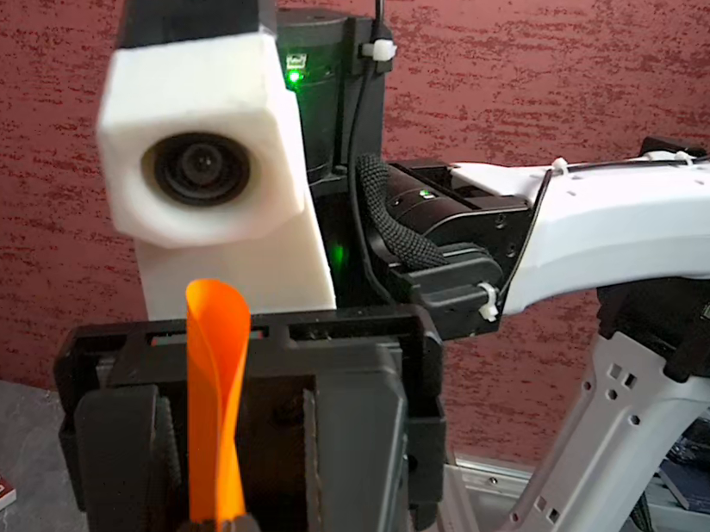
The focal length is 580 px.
**the spot at (66, 245) vs the spot at (262, 390), which is further away**
spot at (66, 245)

**the spot at (326, 454) vs the spot at (160, 11), which is further away**
spot at (326, 454)

**the spot at (658, 503) vs the spot at (302, 416), which is further away**
spot at (658, 503)

**The spot at (62, 67) — depth (meters)?**
0.616

